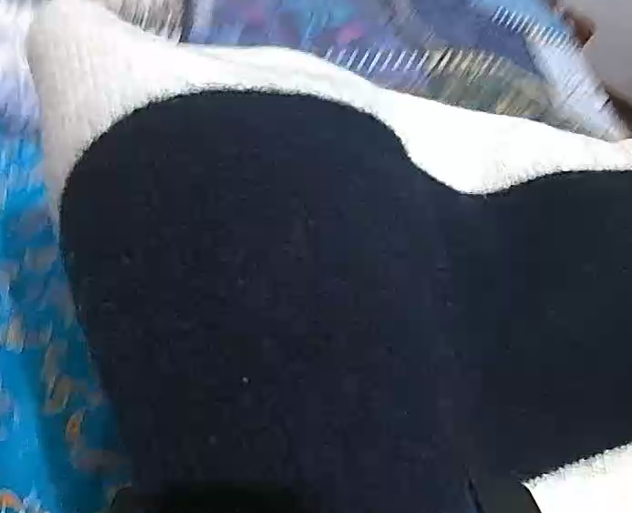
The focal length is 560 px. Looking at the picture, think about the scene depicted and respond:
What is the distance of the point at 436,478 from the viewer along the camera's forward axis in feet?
0.303

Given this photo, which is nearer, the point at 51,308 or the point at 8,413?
the point at 8,413

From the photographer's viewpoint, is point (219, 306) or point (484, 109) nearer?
point (219, 306)

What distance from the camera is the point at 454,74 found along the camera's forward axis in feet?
1.414

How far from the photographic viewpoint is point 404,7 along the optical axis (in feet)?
1.723

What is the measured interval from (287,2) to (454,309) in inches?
15.67

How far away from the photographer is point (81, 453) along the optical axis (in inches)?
7.69

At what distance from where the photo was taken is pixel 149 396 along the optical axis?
0.091 m

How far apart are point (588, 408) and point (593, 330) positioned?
0.071 ft

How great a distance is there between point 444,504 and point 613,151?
0.487 feet

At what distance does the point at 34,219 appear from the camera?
0.296 metres

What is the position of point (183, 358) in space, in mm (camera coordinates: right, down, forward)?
(-23, 17, 94)

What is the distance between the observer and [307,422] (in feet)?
0.298

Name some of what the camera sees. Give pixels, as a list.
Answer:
- folded navy-and-cream knit sweater (377, 345)

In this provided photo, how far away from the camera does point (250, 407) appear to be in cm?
9.1

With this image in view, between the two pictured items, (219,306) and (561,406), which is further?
(561,406)

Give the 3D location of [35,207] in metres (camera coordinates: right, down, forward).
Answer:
(-0.165, -0.031, 0.300)
